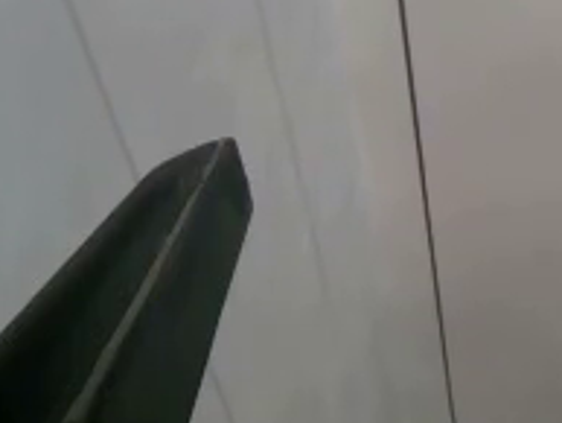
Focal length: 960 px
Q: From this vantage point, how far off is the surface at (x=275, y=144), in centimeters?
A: About 36.8 cm.
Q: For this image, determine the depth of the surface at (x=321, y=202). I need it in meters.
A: About 0.438 m.
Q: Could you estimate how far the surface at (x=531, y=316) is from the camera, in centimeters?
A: About 56.6 cm.
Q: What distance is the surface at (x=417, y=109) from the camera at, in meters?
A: About 0.475 m.
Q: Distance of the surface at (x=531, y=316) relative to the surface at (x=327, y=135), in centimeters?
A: About 20.2 cm.
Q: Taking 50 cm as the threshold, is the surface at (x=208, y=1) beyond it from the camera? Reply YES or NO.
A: NO.
